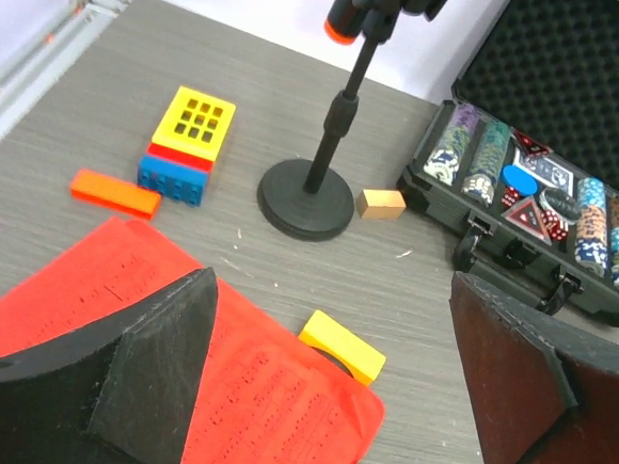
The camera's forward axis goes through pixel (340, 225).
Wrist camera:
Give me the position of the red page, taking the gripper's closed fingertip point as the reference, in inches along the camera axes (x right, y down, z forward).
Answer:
-1.5, 5.4, 8.8
